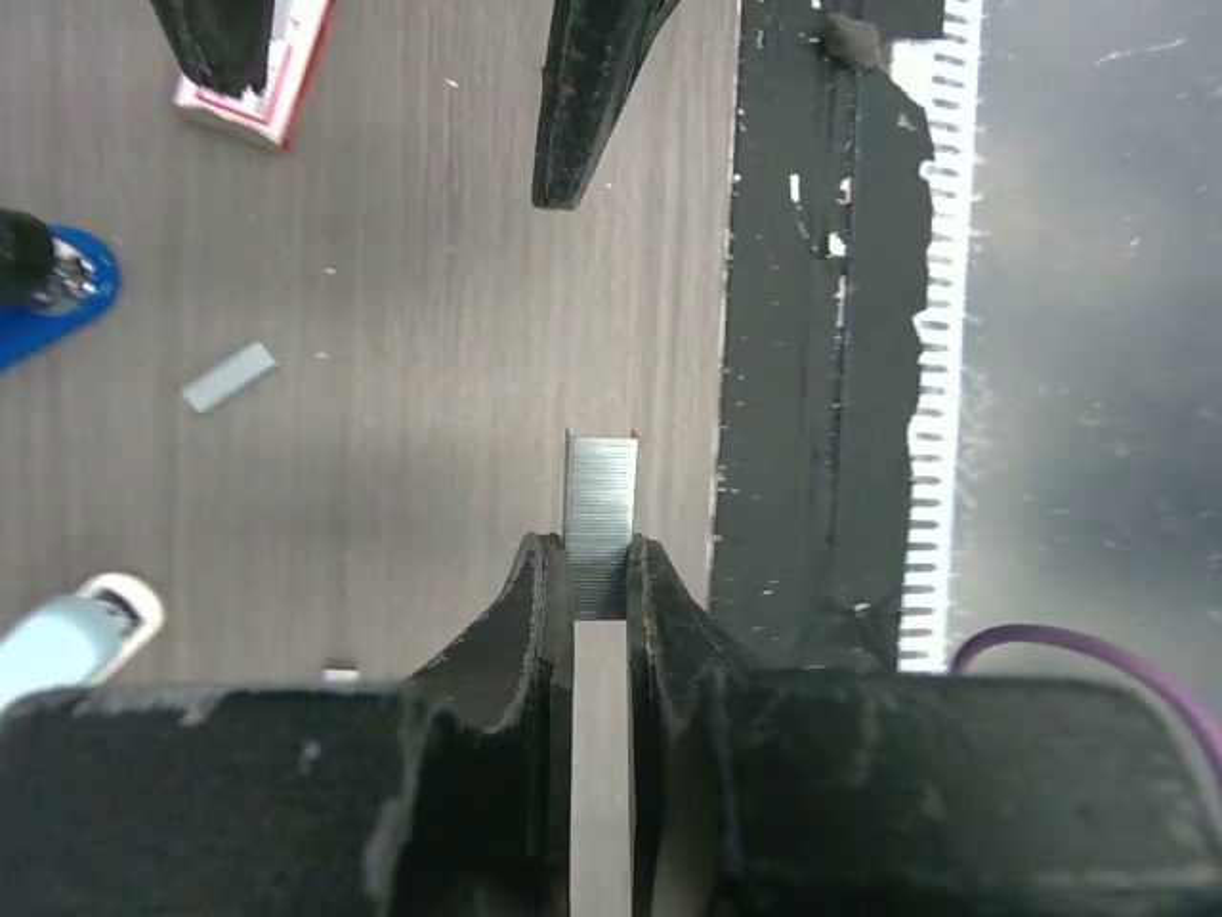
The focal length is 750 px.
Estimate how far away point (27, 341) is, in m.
0.275
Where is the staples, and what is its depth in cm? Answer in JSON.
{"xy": [600, 499], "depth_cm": 13.5}
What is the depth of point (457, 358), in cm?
31.8
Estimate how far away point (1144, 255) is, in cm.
40.2
